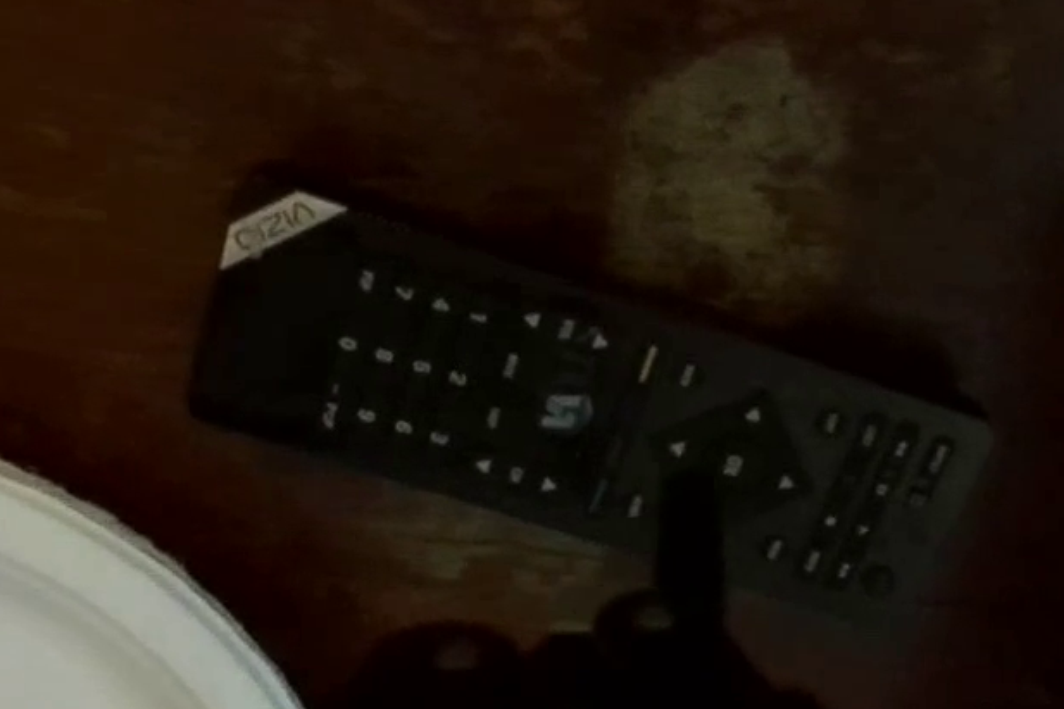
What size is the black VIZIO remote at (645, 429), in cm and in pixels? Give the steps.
Actual size: about 16.2 cm
Endpoints: (213, 292), (951, 527)
Size in pixels = sqrt((951 - 213)^2 + (527 - 292)^2) = 775 px
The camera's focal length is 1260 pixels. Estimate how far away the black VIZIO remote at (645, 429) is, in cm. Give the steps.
Distance = focal length * actual size / size in pixels = 1260 * 16.2 / 775 = 26.3 cm
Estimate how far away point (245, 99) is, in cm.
26.2
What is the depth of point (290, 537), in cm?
30.2
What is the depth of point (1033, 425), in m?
0.295
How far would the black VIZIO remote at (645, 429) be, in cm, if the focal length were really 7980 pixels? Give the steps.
Distance = focal length * actual size / size in pixels = 7980 * 16.2 / 775 = 166.8 cm
